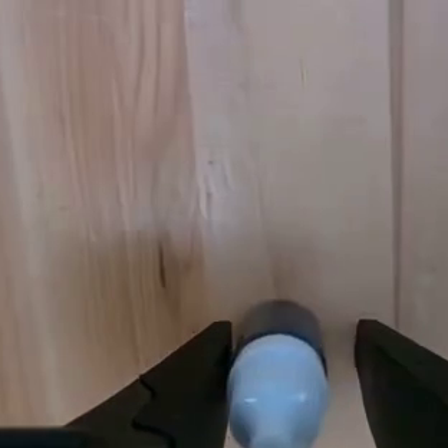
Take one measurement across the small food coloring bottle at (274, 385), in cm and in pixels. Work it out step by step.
Physical size ≈ 1.9 cm
Edge pixels: (227, 385), (328, 385)
Size in the image = 328 − 227 = 101 px
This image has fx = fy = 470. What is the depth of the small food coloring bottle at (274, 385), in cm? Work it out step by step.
Depth = focal length × physical size ÷ size in the image = 470 × 1.9 ÷ 101 = 8.8 cm
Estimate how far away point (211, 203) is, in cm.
10.6
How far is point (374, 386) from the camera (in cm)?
9.3
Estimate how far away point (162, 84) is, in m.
0.10
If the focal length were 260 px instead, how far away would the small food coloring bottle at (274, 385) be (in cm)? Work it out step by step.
Depth = focal length × physical size ÷ size in the image = 260 × 1.9 ÷ 101 = 4.9 cm
